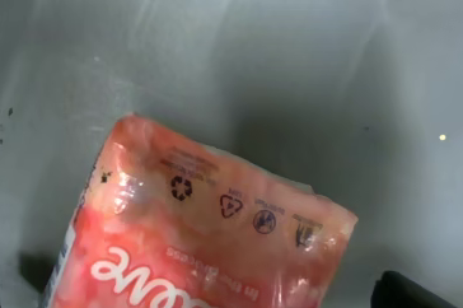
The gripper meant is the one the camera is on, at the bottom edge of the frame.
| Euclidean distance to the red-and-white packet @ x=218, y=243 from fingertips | 1.2 in |
